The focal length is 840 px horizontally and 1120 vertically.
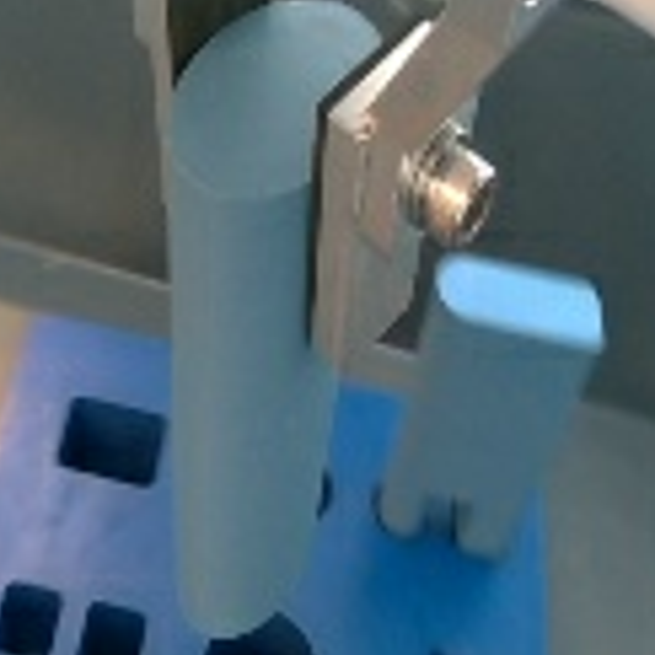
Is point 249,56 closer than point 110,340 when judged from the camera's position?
Yes

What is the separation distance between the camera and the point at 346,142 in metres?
0.119

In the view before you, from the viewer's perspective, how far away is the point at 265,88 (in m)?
0.136

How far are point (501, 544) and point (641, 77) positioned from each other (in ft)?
0.536

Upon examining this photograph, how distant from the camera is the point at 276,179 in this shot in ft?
0.408

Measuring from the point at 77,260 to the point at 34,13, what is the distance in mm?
104

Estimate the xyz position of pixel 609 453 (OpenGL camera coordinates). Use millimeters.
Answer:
(144, -49, -444)

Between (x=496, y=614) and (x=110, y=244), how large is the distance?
25.0 cm

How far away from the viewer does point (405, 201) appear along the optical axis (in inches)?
4.72

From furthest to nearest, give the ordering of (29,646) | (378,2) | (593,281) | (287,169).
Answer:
(593,281), (378,2), (29,646), (287,169)

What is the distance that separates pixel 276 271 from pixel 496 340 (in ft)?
0.503

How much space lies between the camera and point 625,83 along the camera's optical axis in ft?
1.249

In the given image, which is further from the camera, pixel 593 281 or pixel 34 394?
pixel 593 281

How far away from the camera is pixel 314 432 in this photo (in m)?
0.165

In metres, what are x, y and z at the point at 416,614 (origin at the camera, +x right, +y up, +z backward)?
(0.034, -0.084, -0.326)

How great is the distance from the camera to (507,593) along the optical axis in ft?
1.106

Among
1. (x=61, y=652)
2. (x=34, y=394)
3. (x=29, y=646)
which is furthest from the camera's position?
(x=34, y=394)

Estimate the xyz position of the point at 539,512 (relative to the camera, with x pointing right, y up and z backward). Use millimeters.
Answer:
(89, -59, -360)

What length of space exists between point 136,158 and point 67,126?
3.8 cm

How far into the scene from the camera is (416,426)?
30.6cm

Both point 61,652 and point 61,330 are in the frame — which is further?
point 61,330

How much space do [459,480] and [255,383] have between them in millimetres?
184

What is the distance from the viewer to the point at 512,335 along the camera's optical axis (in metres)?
0.271
